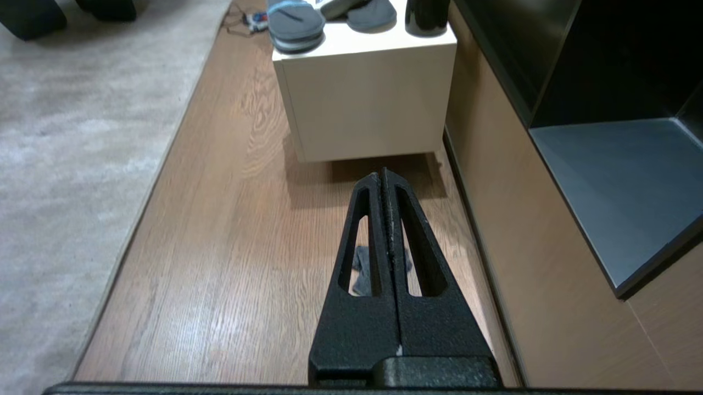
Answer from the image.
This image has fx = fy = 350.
**Tell me the distance from the viewpoint to the spot at (206, 288). In metres, please.**
0.836

**The spot at (294, 294) and the spot at (653, 265): which is further from the camera?**
spot at (294, 294)

**Which is the more faraway one, the spot at (99, 248) or the spot at (503, 317)?**
spot at (99, 248)

**Give me the range from the camera to the spot at (600, 364). In metres, please.**
0.419

**Find the depth of the spot at (519, 120). In metres, please.**
0.596

**Say how far the spot at (206, 288) is from the spot at (99, 248). In metres, please.**
0.346

